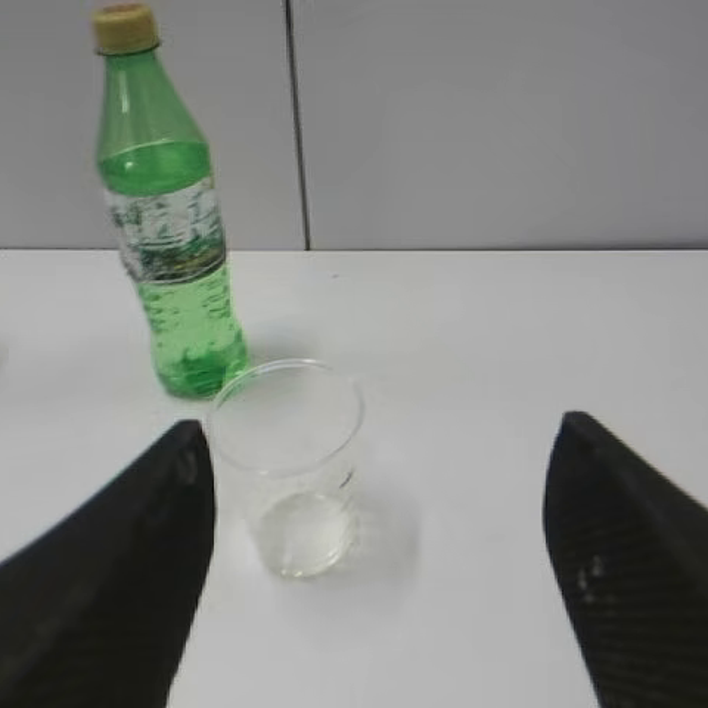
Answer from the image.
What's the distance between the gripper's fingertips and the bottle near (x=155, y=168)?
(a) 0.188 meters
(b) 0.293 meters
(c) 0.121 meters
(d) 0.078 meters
(b)
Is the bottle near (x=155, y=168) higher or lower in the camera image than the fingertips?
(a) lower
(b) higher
(b)
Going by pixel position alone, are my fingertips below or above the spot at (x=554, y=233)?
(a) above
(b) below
(b)
